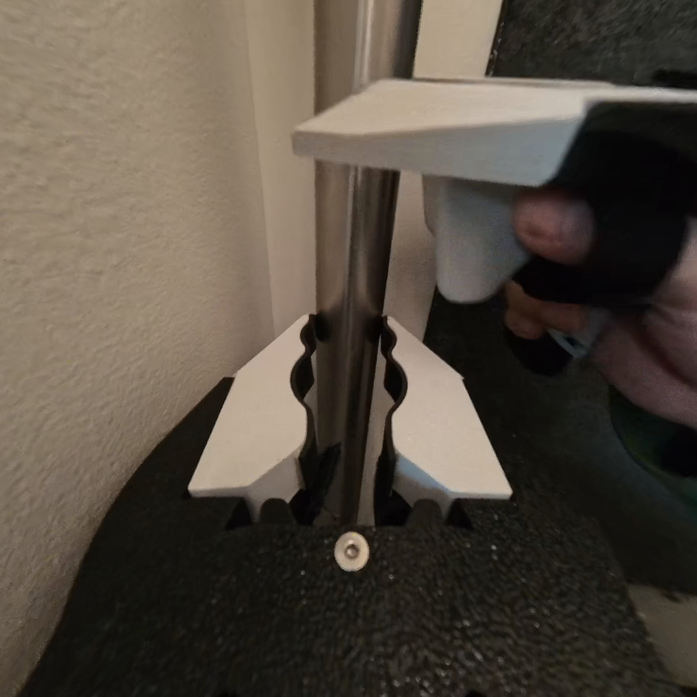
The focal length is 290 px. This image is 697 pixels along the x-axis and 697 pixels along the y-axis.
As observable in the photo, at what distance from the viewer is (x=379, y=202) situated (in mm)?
100

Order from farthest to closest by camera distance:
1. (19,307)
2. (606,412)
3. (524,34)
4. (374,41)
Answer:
(606,412) → (524,34) → (374,41) → (19,307)

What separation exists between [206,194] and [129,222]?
3.7 centimetres

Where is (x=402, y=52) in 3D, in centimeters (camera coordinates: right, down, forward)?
(1.5, -8.1, 8.0)

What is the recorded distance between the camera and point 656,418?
139 millimetres

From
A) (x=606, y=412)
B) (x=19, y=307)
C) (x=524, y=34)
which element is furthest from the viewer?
(x=606, y=412)

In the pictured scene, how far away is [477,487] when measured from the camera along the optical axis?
0.064 metres

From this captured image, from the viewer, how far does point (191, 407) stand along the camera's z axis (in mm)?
103

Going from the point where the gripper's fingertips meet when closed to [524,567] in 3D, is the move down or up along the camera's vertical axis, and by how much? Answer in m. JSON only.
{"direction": "down", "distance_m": 0.051}

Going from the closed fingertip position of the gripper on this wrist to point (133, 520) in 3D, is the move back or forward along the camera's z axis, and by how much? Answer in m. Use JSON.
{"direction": "back", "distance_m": 0.095}

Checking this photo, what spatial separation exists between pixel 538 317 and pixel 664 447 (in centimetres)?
8.8

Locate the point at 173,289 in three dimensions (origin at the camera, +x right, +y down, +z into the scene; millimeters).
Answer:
(-52, -18, 87)

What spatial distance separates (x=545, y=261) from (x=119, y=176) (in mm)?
118

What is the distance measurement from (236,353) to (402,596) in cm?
11.6

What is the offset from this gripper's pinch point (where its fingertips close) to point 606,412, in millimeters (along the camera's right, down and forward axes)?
(211, 67, 87)

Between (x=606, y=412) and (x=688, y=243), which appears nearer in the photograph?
(x=688, y=243)

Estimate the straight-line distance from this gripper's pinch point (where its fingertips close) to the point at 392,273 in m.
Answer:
0.055

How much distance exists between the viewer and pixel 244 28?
0.113 meters

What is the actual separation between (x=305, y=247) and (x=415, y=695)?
0.176 metres

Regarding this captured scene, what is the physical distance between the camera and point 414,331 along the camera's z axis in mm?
212

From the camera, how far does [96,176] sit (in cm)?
6.1

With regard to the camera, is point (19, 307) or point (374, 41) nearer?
point (19, 307)

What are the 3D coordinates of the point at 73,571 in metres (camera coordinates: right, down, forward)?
(-0.062, 0.050, 0.066)

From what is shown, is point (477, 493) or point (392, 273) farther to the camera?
point (392, 273)

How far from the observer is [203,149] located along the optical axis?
0.094m

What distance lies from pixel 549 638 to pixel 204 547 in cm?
5.4

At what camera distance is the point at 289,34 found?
12.1 centimetres
